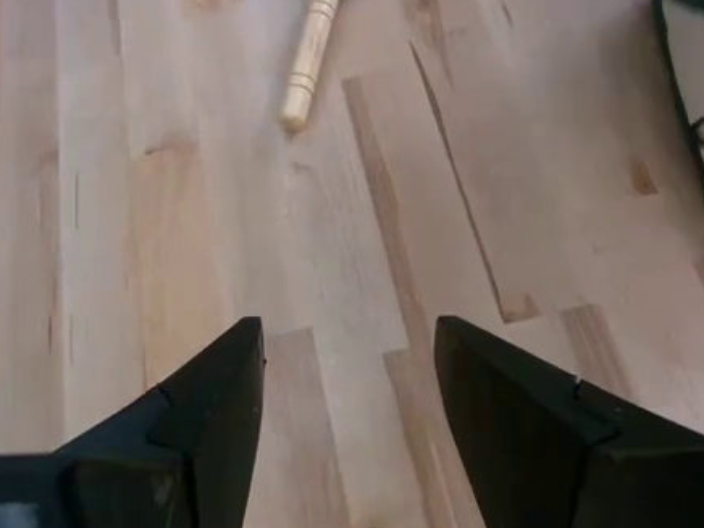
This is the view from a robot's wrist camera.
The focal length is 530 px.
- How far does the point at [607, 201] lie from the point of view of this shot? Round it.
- 10 in
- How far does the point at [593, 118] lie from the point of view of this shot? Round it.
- 11 in
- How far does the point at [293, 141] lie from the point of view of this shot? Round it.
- 11 in
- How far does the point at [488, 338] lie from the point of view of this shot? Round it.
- 4 in
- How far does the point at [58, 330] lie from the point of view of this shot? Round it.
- 11 in
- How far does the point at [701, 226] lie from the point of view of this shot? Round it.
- 10 in
